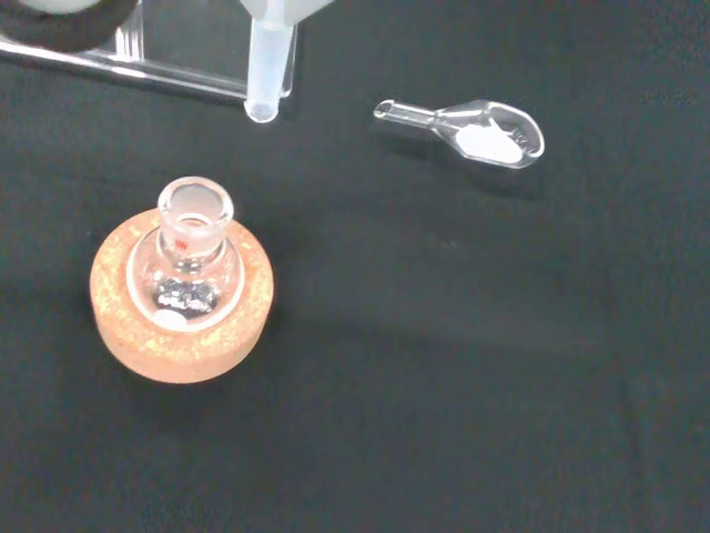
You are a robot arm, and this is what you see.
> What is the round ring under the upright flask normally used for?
Holding the flask upright
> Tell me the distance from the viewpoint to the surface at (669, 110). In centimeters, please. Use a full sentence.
In camera coordinates, the surface at (669, 110) has a depth of 48.9 centimetres.
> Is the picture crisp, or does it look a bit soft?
A bit soft
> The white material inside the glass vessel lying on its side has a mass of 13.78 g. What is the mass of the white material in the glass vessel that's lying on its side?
13.78 g
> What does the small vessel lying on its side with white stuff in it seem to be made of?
It seems to be made of clear glass.
